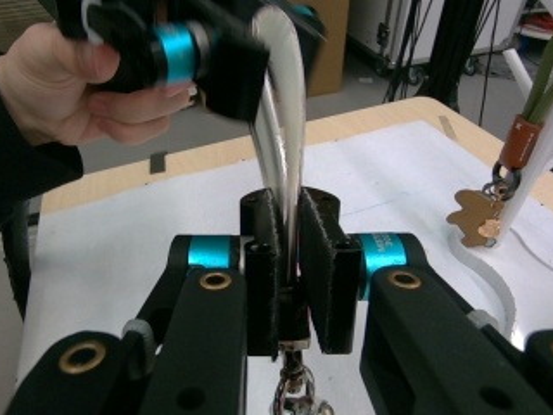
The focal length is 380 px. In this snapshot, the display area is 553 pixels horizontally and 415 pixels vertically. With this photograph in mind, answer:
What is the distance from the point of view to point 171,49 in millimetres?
113

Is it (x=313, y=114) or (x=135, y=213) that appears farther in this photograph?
(x=313, y=114)

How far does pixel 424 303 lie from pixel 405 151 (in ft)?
1.464

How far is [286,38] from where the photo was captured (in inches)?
3.76

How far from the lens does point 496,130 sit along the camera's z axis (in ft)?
5.675

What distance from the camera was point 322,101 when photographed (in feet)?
6.381

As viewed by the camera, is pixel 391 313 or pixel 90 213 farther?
pixel 90 213

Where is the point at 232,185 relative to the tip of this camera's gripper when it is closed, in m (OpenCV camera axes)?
(-0.052, -0.032, 0.323)

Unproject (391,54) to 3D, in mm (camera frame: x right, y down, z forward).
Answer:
(595, -799, 2005)

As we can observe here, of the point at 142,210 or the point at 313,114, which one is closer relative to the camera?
the point at 142,210

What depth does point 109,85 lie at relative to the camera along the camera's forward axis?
0.631 feet

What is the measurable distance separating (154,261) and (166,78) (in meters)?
0.265

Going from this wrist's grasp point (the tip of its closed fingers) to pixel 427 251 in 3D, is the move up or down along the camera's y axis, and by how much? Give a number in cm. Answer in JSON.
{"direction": "down", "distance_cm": 3.4}

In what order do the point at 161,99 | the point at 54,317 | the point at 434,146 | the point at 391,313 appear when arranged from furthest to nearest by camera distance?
the point at 434,146
the point at 54,317
the point at 161,99
the point at 391,313

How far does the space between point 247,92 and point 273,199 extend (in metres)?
0.032

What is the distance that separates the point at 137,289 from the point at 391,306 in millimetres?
306

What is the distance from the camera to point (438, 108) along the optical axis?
59.0 centimetres

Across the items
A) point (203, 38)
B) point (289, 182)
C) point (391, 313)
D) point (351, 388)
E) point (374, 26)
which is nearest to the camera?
point (391, 313)

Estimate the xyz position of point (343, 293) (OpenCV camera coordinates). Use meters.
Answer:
(0.013, 0.017, 0.077)

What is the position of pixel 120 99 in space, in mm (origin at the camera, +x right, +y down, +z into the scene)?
(-82, -57, 191)

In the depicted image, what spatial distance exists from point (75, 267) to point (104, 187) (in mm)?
134

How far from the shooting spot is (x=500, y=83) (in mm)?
2070

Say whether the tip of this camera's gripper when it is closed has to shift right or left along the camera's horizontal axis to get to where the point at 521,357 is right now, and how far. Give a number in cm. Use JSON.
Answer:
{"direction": "right", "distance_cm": 3.7}

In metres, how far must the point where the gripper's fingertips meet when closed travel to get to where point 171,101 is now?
0.121

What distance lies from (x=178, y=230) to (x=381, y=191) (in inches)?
8.78

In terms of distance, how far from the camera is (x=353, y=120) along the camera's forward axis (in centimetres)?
57.0

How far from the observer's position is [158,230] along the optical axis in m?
0.383
